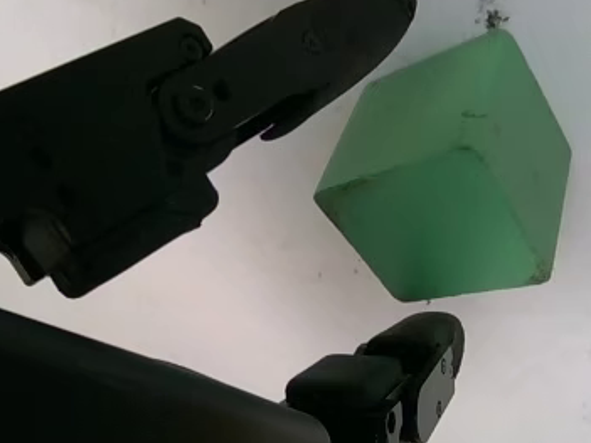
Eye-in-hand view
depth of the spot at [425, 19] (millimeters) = 184
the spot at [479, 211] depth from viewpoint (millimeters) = 159
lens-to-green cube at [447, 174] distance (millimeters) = 155
